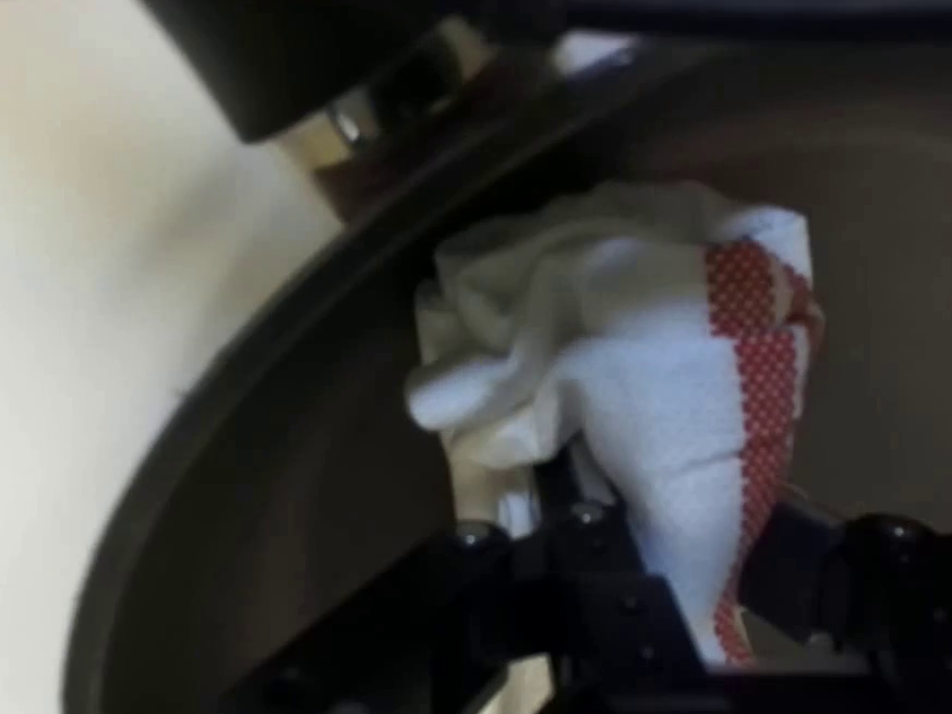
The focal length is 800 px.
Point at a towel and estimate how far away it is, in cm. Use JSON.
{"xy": [623, 321], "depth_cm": 13.1}
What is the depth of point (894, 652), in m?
0.091
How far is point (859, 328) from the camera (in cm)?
21.3
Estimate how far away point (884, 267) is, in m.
0.204
